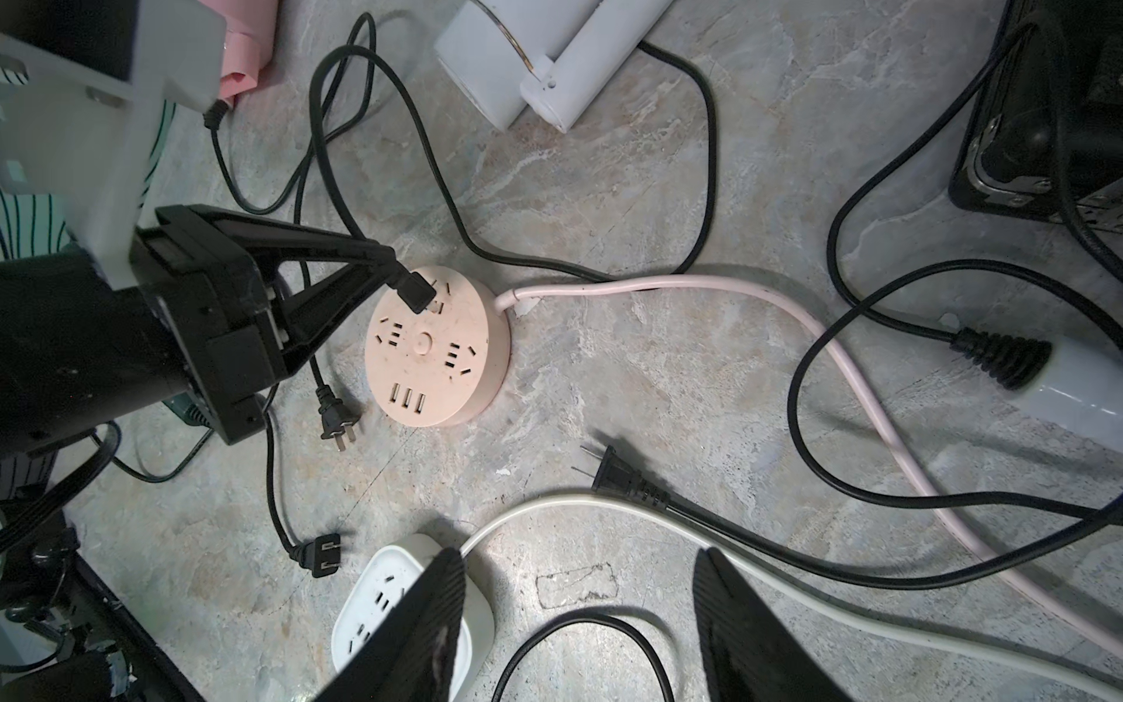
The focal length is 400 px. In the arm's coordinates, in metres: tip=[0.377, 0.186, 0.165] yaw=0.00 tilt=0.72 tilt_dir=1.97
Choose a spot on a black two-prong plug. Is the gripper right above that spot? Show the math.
Black two-prong plug: at (337, 415)
Spot straight below the gripper: (655, 488)
Gap right in the picture ≈ -0.252 m
Gap up in the picture ≈ 0.040 m
Picture right, in the arm's axes = (cos(yaw), sin(yaw)) = (cos(0.00), sin(0.00)) = (1.000, 0.000)
Picture up, in the arm's axes = (-sin(yaw), cos(yaw)) = (0.000, 1.000)
Move = gap right × picture right + gap up × picture up = -0.252 × (1.000, 0.000) + 0.040 × (0.000, 1.000) = (-0.252, 0.040) m
New position = tip + move = (0.377, 0.186) + (-0.252, 0.040) = (0.125, 0.226) m
Length of the move = √((-0.252)² + 0.040²) = 0.255 m
Lined up (within 0.02 m)? 0.255 ≥ 0.02, so no
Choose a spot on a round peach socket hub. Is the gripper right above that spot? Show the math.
Round peach socket hub: at (438, 354)
Spot straight below the gripper: (655, 488)
Gap right in the picture ≈ -0.143 m
Gap up in the picture ≈ 0.079 m
Picture right, in the arm's axes = (cos(yaw), sin(yaw)) = (cos(0.00), sin(0.00)) = (1.000, 0.000)
Picture up, in the arm's axes = (-sin(yaw), cos(yaw)) = (0.000, 1.000)
Move = gap right × picture right + gap up × picture up = -0.143 × (1.000, 0.000) + 0.079 × (0.000, 1.000) = (-0.143, 0.079) m
New position = tip + move = (0.377, 0.186) + (-0.143, 0.079) = (0.234, 0.265) m
Length of the move = √((-0.143)² + 0.079²) = 0.163 m
Lined up (within 0.02 m)? 0.163 ≥ 0.02, so no
